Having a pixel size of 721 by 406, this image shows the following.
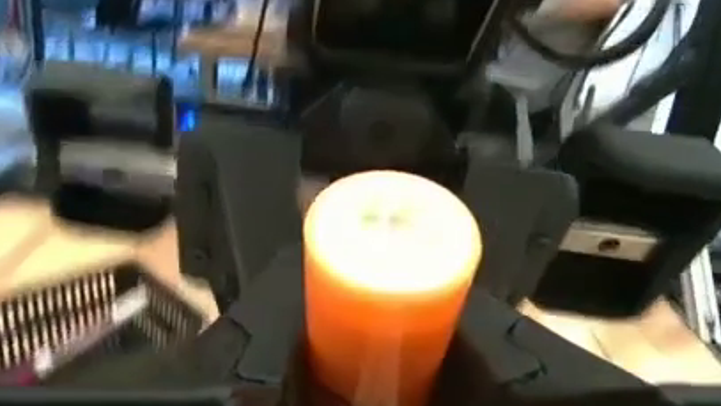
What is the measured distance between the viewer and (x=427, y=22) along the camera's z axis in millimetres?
144

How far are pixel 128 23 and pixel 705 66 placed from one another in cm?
411.6

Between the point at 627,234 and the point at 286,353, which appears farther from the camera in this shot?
the point at 627,234

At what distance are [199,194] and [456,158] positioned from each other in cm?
6.8

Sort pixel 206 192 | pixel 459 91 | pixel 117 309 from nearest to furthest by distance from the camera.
pixel 206 192 → pixel 459 91 → pixel 117 309

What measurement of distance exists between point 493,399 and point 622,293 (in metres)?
0.135

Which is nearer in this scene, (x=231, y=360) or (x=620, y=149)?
(x=231, y=360)

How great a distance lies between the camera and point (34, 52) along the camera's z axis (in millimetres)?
3919

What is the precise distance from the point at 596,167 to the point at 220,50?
5.654ft

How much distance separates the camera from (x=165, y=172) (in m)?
0.158

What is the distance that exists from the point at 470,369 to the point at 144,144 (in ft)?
0.383

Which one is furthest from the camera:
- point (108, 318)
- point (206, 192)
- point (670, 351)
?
point (670, 351)

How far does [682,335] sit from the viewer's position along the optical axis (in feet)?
1.814

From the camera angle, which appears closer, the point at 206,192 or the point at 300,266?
the point at 300,266

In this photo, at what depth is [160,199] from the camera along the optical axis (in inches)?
6.69

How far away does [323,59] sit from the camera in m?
0.149

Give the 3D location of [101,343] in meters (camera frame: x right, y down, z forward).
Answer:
(-0.188, 0.102, 0.406)

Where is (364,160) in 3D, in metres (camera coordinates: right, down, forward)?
(0.001, -0.011, 0.154)

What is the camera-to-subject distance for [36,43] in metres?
3.910

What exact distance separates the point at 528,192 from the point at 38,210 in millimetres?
614

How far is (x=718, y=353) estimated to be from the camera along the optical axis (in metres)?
0.536

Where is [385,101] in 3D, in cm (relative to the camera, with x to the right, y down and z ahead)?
(0.6, -2.7, 15.3)

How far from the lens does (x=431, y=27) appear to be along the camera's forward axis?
0.475 feet
